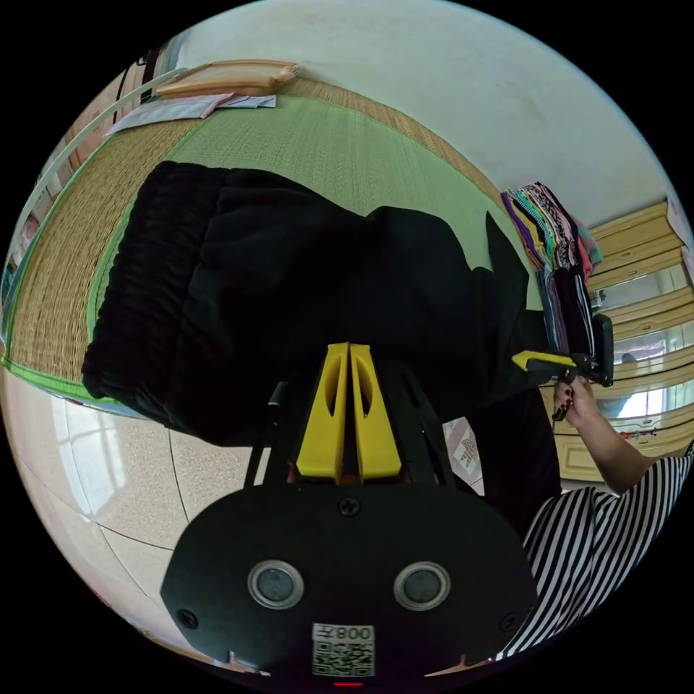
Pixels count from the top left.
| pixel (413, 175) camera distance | 410mm |
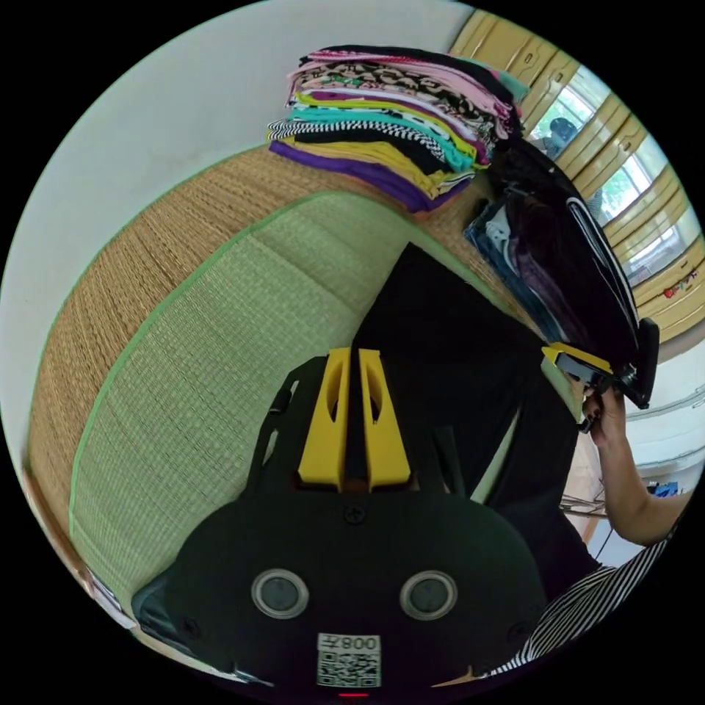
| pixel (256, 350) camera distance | 231mm |
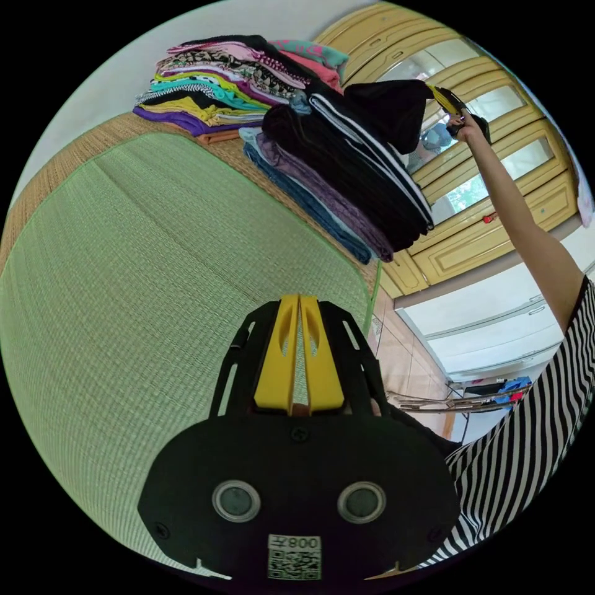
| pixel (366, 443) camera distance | 43mm |
